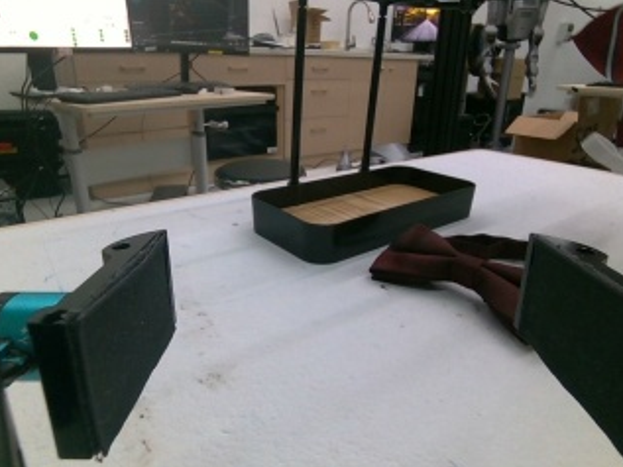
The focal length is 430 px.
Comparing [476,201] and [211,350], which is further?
[476,201]

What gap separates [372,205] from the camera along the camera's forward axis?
403mm

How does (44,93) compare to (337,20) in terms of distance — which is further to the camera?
(337,20)

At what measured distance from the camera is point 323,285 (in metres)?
0.28

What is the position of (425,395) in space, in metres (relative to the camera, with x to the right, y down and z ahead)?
(0.050, 0.071, 0.188)

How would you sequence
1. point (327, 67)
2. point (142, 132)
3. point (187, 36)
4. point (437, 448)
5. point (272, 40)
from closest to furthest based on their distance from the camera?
1. point (437, 448)
2. point (187, 36)
3. point (142, 132)
4. point (272, 40)
5. point (327, 67)

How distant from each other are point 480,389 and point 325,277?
0.12 metres

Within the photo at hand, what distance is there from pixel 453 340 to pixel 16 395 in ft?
0.68

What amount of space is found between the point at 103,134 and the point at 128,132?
134 millimetres

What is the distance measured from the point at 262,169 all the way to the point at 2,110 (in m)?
1.77

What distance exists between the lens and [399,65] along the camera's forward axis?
134.66 inches

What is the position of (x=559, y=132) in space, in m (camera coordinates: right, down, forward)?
(1.175, -0.481, 2.036)

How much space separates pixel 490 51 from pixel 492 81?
10.87 inches

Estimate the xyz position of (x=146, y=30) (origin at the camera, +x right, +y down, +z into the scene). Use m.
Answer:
(-0.657, -0.810, 1.677)

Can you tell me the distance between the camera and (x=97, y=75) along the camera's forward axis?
2.19 m

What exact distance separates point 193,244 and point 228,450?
19.7 cm

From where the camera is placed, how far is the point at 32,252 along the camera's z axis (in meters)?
0.31

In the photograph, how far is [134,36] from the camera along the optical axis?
163.7cm

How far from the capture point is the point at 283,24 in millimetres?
2933

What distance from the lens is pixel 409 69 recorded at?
349.3cm

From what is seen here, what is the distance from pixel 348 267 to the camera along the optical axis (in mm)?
301

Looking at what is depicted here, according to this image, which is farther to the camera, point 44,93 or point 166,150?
point 166,150

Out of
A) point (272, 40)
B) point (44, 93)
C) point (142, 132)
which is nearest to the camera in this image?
point (44, 93)
